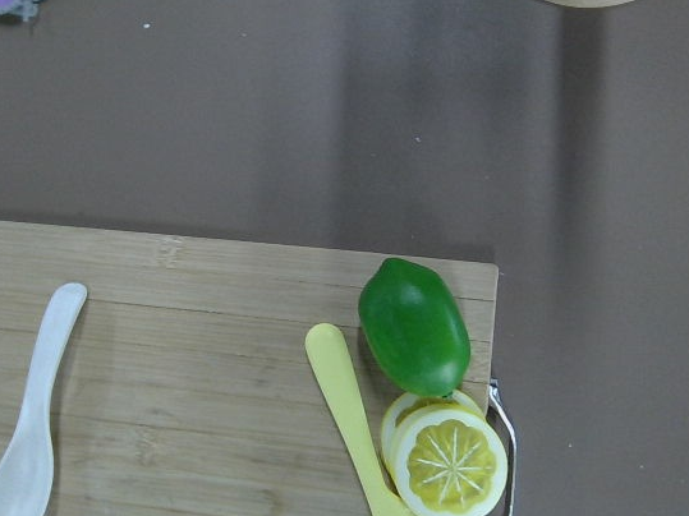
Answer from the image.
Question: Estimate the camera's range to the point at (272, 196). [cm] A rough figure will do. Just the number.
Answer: 35

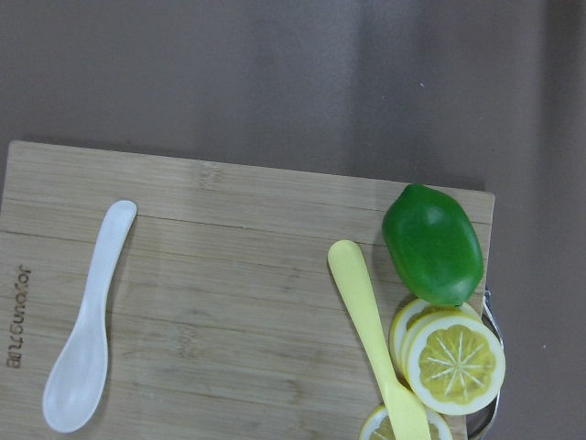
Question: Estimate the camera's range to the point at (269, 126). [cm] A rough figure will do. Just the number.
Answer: 30

